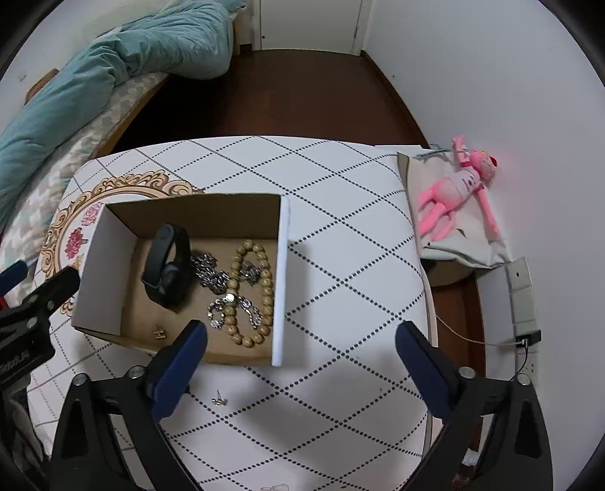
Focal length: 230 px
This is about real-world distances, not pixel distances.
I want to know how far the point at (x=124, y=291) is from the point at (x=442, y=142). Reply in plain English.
The distance from the point at (x=124, y=291) to the point at (x=442, y=142) is 41.8 inches.
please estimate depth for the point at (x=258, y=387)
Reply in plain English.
The camera depth at the point at (x=258, y=387) is 6.9 inches.
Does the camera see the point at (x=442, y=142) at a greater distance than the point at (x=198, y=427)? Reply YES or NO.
YES
